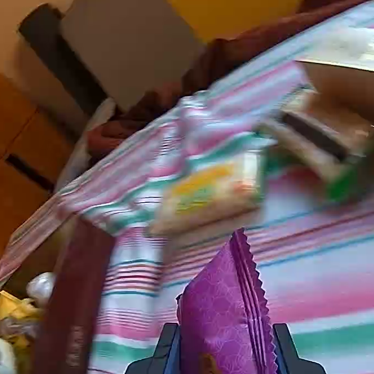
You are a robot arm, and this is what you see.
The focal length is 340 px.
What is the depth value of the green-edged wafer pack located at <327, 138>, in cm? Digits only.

19.5

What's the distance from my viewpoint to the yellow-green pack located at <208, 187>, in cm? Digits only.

24.4

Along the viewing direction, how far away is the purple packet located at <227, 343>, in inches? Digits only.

3.6

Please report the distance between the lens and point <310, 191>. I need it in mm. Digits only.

205

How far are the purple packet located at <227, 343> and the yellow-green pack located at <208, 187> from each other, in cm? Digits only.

15.9

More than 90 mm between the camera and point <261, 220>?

yes

